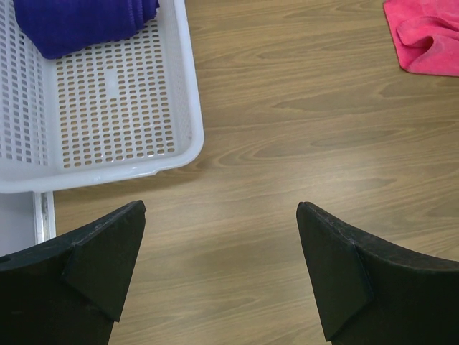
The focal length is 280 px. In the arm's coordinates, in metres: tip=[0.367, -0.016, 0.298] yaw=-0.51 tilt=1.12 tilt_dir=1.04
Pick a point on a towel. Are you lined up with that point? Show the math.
Towel: pixel (61, 26)
Where the gripper would land, going straight down: (218, 230)
Offset right in the image ≈ -0.230 m
Offset up in the image ≈ 0.284 m
Image right, in the arm's axes = (cos(yaw), sin(yaw)) = (cos(-0.51), sin(-0.51)) = (0.873, -0.488)
Image up, in the arm's axes = (-sin(yaw), cos(yaw)) = (0.488, 0.873)
Move = offset right × image right + offset up × image up = -0.230 × (0.873, -0.488) + 0.284 × (0.488, 0.873) = (-0.062, 0.360) m
Target = tip + move = (0.367, -0.016) + (-0.062, 0.360) = (0.305, 0.344) m
Length of the move = √((-0.062)² + 0.360²) = 0.365 m
Lined up (within 0.02 m)? 0.365 ≥ 0.02, so no
